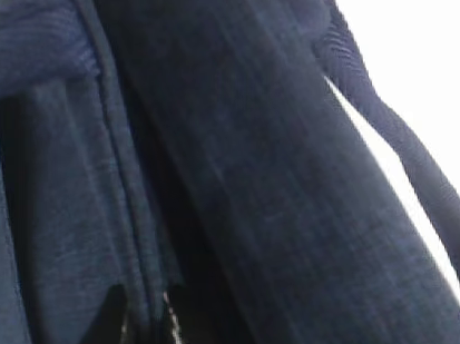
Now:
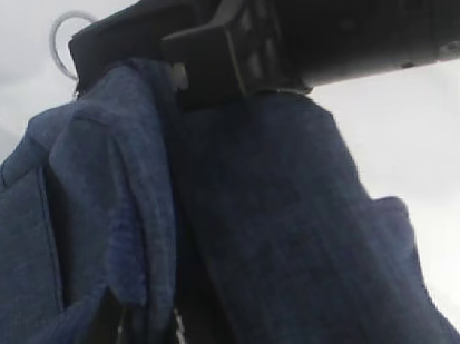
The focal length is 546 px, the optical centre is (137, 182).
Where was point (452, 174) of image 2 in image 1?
[427, 25]
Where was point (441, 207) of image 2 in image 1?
[414, 60]
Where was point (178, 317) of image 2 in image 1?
on the gripper
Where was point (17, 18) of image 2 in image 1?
out of view
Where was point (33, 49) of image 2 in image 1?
out of view
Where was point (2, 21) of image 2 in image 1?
out of view
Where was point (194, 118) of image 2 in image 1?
out of view
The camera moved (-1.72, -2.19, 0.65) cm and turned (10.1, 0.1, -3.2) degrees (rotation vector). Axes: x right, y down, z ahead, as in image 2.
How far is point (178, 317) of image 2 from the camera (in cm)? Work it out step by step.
Same point in image 1: it moves with the camera, so can't triangulate
Depth ~ 10.1 cm
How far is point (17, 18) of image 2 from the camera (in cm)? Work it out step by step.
Same point in image 1: out of view, so can't triangulate
Depth ~ 32.7 cm
